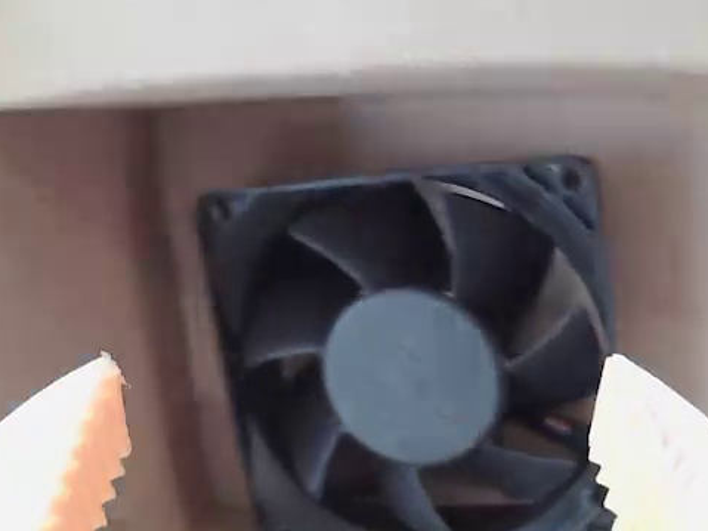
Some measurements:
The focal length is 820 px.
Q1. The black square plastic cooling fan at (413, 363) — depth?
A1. About 7.5 inches

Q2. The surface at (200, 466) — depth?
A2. About 9.4 inches

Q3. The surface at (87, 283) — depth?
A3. About 7.6 inches

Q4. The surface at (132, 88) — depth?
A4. About 5.0 inches

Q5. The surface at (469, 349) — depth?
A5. About 7.4 inches

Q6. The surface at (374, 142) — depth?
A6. About 8.4 inches

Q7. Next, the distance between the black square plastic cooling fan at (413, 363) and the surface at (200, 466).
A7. About 3.4 inches

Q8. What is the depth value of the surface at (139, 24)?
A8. About 4.6 inches

